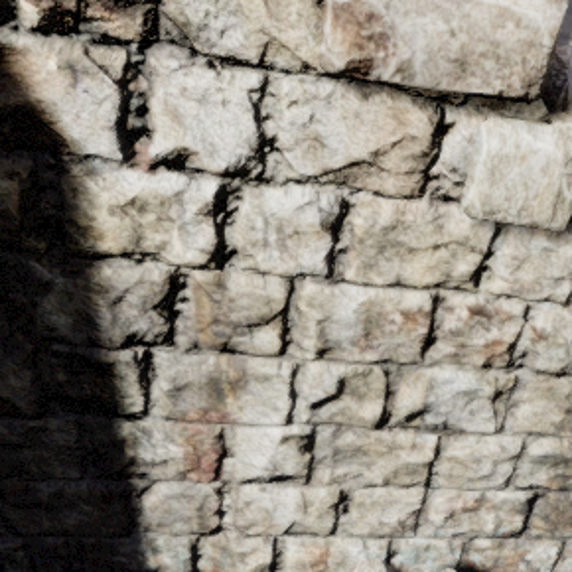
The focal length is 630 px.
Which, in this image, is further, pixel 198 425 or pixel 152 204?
pixel 198 425

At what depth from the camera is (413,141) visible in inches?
82.1

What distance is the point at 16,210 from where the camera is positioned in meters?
2.36

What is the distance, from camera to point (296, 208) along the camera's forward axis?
7.51ft

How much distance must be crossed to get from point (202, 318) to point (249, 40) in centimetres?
115

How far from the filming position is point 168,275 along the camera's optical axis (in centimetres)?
251

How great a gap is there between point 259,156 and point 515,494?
2.31 metres

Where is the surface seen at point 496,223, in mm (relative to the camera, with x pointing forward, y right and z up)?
(2286, 791, 229)

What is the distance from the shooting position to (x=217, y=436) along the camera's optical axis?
3.08m

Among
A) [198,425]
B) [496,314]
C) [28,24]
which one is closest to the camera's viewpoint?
[28,24]

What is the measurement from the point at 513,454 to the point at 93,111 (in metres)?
2.45

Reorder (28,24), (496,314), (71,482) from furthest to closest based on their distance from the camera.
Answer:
(71,482) > (496,314) > (28,24)

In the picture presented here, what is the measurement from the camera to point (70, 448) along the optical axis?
314cm

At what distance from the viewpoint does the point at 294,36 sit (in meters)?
1.88

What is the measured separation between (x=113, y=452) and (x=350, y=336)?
120 centimetres

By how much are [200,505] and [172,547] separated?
356 mm

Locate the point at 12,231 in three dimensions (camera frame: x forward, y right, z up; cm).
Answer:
(242, -91, 21)

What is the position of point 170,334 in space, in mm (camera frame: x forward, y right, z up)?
(2699, -425, -165)

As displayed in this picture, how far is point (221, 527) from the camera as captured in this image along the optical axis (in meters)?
3.51

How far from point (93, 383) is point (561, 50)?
228cm

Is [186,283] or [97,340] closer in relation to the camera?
[186,283]

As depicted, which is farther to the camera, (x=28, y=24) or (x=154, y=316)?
(x=154, y=316)

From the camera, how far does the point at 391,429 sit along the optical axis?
304cm
